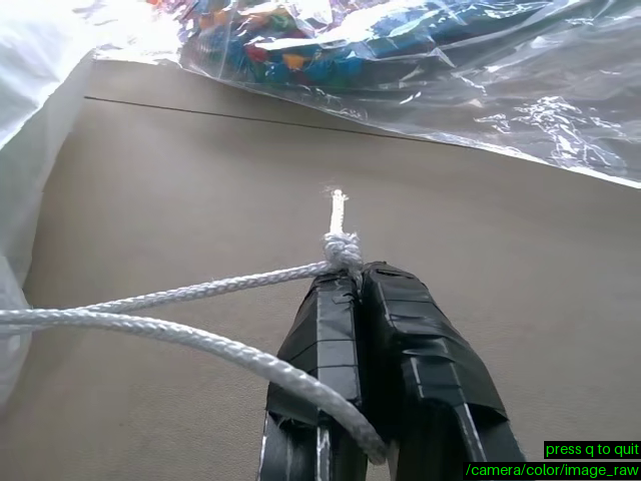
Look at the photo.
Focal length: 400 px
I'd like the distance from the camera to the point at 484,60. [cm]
19.8
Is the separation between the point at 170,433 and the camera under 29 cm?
yes
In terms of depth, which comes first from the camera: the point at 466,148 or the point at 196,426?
point at 196,426
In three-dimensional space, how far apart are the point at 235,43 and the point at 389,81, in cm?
9.3
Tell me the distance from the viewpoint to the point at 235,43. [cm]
22.7
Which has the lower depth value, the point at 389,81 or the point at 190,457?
point at 190,457
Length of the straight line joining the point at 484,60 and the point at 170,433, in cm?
21.4
